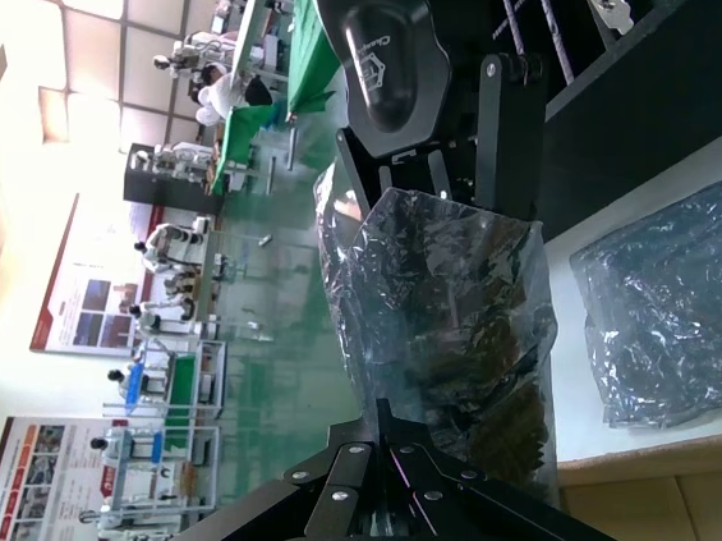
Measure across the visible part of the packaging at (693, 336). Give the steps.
Actual size ≈ 16.1 cm
Opposite edges: (667, 207), (709, 409)
Apparent size = √((709 − 667)² + (409 − 207)²) = 206 px
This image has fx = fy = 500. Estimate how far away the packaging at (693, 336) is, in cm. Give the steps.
Distance from the camera = focal length × actual size ÷ apparent size = 500 × 16.1 ÷ 206 = 39.1 cm
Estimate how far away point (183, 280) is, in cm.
479.0
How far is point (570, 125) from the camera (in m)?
0.401
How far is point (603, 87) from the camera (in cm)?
36.5
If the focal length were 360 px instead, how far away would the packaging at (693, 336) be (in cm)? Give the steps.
Distance from the camera = focal length × actual size ÷ apparent size = 360 × 16.1 ÷ 206 = 28.1 cm
